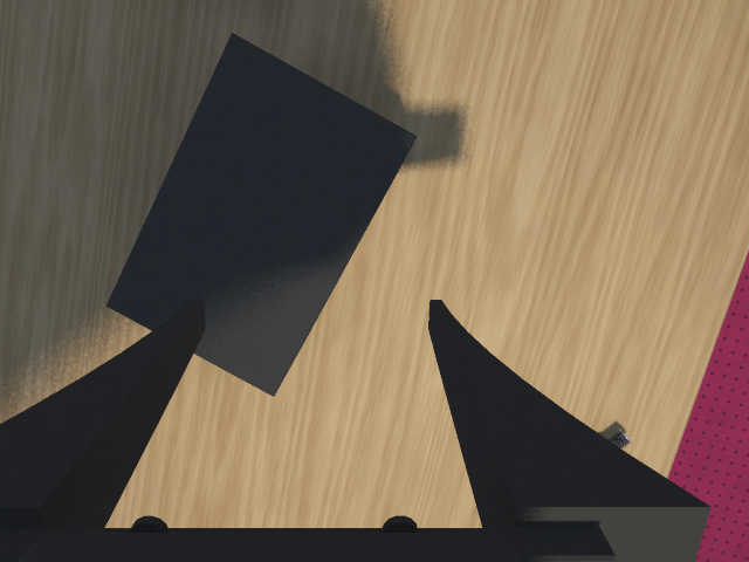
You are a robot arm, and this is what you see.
How does the arm need to move the fingertips, in the gripper frame, to reach the surface at (194, 193) in centimetres?

left 6.3; up 1.6; forward 10.4

How far forward along the approach axis does the box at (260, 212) sit relative to the gripper's fingertips in centimetres?

10.0

Please report the left/right offset of the box from the gripper. Use centimetres.

left 3.2

How close are the fingertips to the surface at (242, 45), distance-wise in centimetres?

14.5

Am I to the right of the surface at (515, 88), meaning I should slide left?

nope

How far should I advance the hand so its fingertips are level with the surface at (515, 88) in centimetres?

19.7

